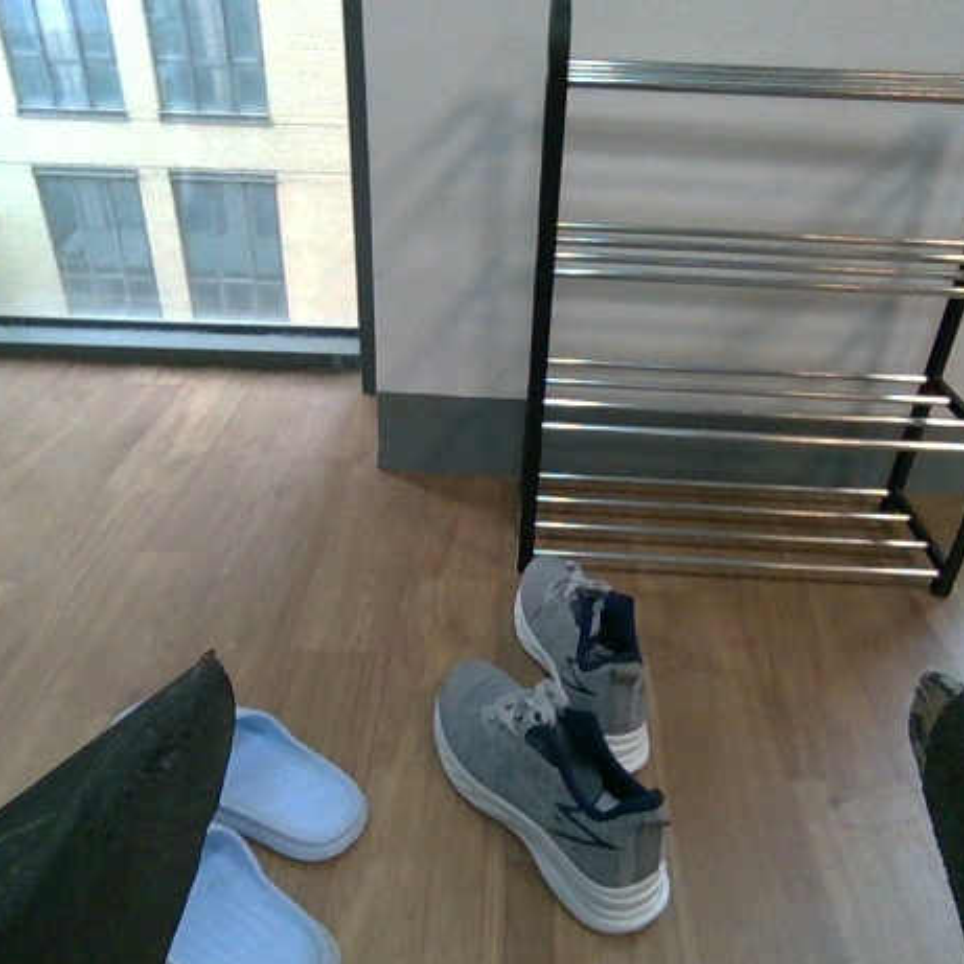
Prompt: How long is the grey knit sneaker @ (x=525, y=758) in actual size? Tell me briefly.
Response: 25.7 cm, roughly.

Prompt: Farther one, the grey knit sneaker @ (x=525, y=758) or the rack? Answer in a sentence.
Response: That would be the rack.

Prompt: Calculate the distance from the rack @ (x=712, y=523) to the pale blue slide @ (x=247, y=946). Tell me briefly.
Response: roughly 71.9 cm

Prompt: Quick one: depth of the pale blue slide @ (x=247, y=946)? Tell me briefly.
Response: Approximately 57.4 cm.

